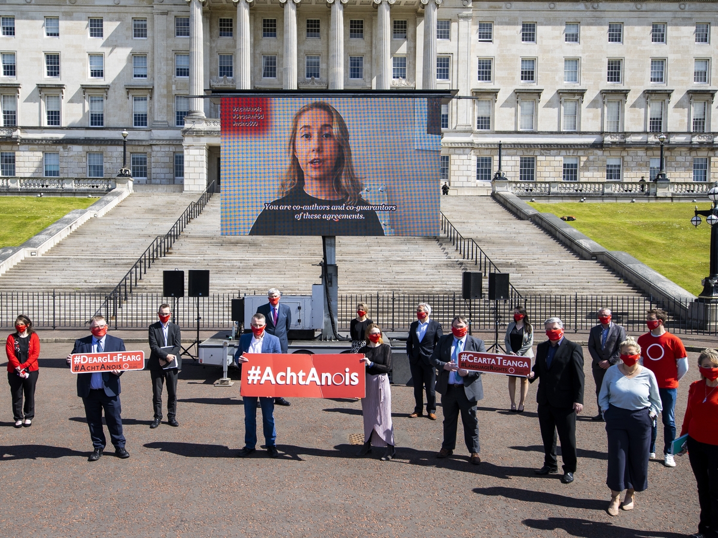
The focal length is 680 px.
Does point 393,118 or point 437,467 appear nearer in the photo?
point 437,467

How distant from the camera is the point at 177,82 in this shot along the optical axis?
56.5 m

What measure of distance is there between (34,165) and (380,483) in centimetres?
5616

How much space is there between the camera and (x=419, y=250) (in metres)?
31.9

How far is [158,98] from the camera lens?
56.4 metres

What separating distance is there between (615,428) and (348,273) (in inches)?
815

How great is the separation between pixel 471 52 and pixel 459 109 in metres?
5.26

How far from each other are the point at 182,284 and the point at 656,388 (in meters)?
13.3

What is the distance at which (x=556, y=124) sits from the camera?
59853mm

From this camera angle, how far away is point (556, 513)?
772 centimetres

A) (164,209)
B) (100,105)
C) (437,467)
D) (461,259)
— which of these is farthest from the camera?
(100,105)

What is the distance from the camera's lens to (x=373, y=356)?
9.34 meters

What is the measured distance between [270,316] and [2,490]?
6277 mm

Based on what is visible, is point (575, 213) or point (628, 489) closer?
point (628, 489)

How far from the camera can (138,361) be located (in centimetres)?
950

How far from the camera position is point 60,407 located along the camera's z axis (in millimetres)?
12078

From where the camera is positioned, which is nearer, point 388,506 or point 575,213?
point 388,506

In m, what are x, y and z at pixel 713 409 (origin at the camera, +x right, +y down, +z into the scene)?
(3.53, 1.40, 7.04)

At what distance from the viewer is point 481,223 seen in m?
37.9

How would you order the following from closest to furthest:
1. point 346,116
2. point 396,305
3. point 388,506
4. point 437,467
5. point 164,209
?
1. point 388,506
2. point 437,467
3. point 346,116
4. point 396,305
5. point 164,209

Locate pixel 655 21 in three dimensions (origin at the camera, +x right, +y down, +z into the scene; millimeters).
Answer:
(25220, -21169, 59882)

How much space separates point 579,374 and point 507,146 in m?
52.9

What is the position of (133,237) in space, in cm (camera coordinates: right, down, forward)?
(-1124, -160, 3335)
